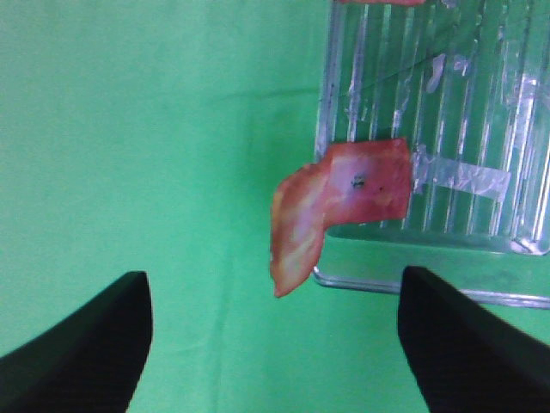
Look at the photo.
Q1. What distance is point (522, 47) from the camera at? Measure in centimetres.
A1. 20.6 cm

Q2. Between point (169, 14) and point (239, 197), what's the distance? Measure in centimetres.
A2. 10.2 cm

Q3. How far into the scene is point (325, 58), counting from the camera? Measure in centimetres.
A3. 21.7 cm

